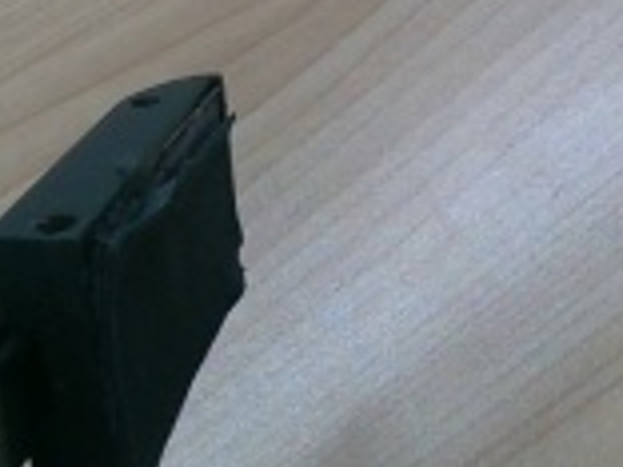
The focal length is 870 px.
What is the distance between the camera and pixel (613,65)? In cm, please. 18.7 centimeters
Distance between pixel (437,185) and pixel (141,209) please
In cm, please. 10.4 centimeters
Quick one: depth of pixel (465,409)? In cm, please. 16.2 centimeters
